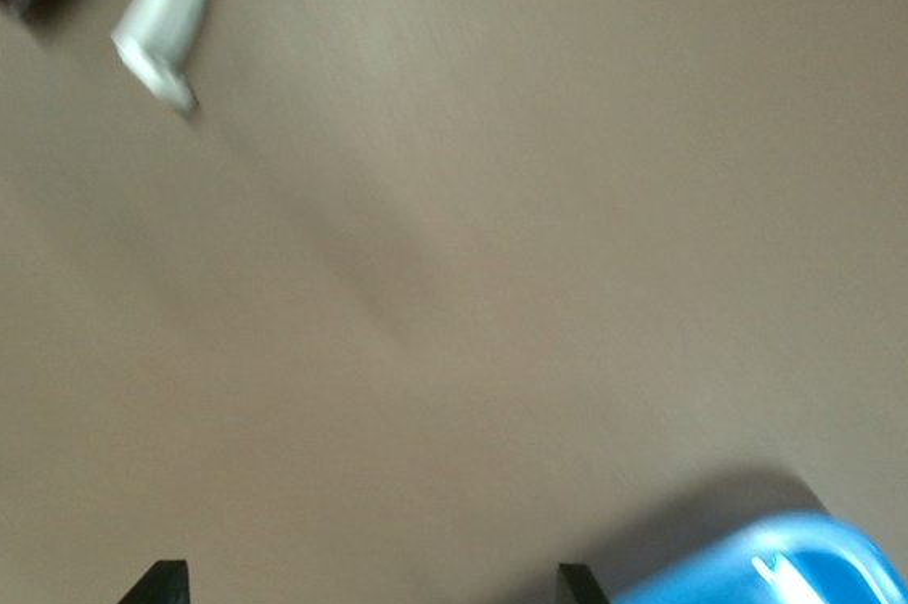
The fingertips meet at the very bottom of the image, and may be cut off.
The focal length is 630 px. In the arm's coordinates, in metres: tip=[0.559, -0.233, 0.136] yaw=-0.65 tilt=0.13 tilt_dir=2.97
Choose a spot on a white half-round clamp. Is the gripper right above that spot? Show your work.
White half-round clamp: at (155, 34)
Where the gripper would land: (425, 446)
Error right in the image ≈ -0.112 m
Error up in the image ≈ 0.189 m
Image right, in the arm's axes = (cos(yaw), sin(yaw)) = (cos(-0.65), sin(-0.65)) = (0.796, -0.605)
Image up, in the arm's axes = (-sin(yaw), cos(yaw)) = (0.605, 0.796)
Move = error right * image right + error up * image up = -0.112 * (0.796, -0.605) + 0.189 * (0.605, 0.796) = (0.025, 0.218) m
Goal = tip + move = (0.559, -0.233) + (0.025, 0.218) = (0.584, -0.015) m
Distance to move = sqrt(0.025^2 + 0.218^2) = 0.219 m
Lined up (within 0.02 m)? 0.219 >= 0.02, so no
